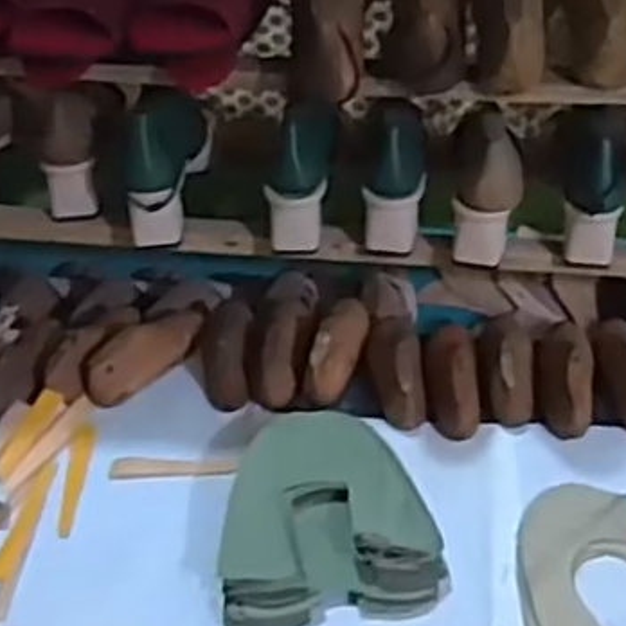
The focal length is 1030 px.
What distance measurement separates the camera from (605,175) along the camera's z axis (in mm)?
900

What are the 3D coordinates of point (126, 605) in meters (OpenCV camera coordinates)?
(-0.145, 0.226, 0.859)

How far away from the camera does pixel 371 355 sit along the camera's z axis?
40.30 inches

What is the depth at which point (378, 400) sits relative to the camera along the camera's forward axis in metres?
0.98

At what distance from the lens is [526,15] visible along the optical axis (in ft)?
2.72

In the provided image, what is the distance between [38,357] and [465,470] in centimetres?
41.9

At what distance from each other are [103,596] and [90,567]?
0.03m

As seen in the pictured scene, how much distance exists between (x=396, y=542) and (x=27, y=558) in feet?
1.00

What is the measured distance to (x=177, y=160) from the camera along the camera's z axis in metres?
0.97

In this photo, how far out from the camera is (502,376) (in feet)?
3.11

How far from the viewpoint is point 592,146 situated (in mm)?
904

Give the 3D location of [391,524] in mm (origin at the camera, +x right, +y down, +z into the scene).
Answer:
(66, 170, 868)

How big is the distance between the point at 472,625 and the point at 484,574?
4.4cm

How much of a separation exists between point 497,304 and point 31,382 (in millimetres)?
571

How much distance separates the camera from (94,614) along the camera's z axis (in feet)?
2.81

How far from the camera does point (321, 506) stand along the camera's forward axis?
2.880 ft

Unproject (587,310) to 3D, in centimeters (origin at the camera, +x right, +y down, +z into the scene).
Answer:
(34.3, -0.5, 126.9)

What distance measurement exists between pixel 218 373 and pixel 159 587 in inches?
8.32
